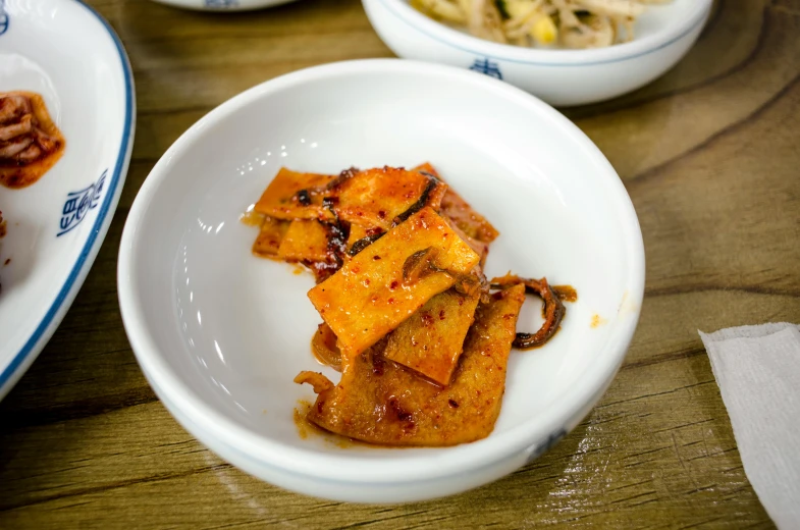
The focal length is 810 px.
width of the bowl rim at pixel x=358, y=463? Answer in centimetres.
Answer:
around 10.7cm
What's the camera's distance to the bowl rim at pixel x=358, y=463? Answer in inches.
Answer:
around 6.2in
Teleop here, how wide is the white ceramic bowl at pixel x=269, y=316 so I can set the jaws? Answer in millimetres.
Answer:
around 112mm
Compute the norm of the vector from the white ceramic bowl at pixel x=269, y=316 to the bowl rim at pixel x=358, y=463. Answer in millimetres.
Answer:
around 58mm
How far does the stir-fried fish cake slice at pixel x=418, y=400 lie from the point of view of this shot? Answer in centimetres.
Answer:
around 18.0cm
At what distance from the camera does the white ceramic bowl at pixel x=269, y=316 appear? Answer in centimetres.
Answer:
around 20.3cm
